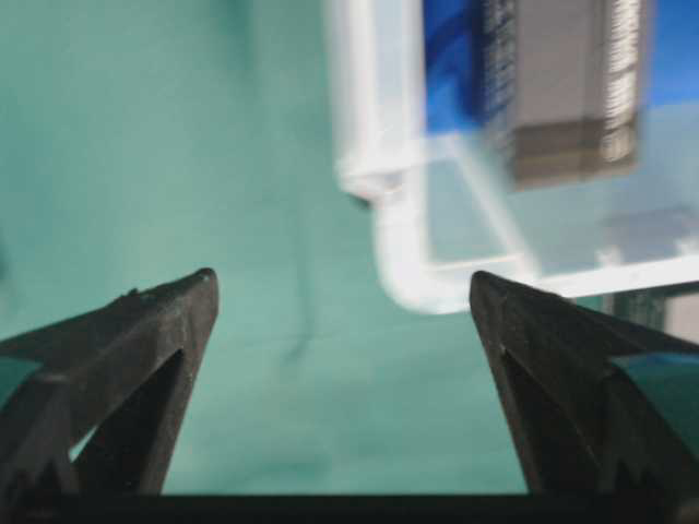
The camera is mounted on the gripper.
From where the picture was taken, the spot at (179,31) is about 0.363 m away.
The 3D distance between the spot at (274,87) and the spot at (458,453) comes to 0.301 m.
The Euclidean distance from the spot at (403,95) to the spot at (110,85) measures 0.214 m.
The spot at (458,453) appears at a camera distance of 0.515 m.
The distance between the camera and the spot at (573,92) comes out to 0.268 m.
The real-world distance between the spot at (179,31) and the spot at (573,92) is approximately 0.205 m.
